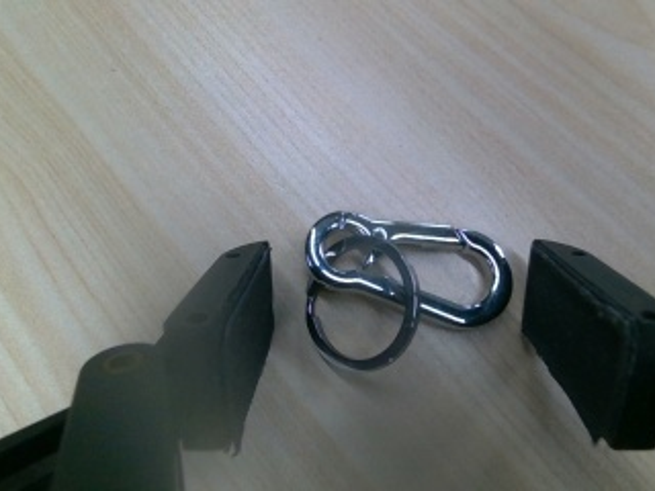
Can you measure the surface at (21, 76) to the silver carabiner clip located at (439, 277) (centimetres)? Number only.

12.6

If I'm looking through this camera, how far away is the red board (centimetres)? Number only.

not in this picture

